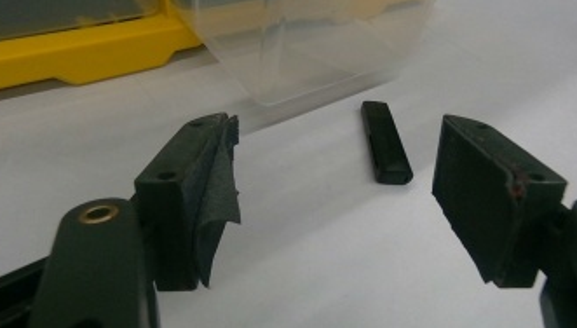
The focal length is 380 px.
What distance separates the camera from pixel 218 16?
187 mm

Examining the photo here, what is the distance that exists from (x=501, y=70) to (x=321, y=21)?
0.20 metres

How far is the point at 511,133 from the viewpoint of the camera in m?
0.24

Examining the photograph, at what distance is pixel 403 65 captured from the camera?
0.28 meters

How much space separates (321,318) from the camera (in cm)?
14.1

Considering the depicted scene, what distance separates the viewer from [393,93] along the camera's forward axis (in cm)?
25.1

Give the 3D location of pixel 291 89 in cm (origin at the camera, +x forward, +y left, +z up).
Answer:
(19.0, -0.2, 3.7)

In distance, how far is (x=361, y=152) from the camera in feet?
0.68

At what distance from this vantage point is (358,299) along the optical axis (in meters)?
0.15

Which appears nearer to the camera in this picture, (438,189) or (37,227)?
(438,189)

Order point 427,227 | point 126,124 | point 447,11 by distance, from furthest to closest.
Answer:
point 447,11 → point 126,124 → point 427,227

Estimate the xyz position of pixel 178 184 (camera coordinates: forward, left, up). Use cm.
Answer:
(7.6, 2.1, -0.4)

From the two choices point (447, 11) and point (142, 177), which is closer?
point (142, 177)

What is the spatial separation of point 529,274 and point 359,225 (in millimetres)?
96

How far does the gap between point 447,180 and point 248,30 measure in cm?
11.2

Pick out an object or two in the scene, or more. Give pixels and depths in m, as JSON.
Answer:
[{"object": "bar", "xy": [386, 142], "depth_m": 0.204}, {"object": "pulled-out drawer", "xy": [312, 28], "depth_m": 0.169}]

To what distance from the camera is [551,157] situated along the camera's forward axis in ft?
0.73

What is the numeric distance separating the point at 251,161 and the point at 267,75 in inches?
1.73
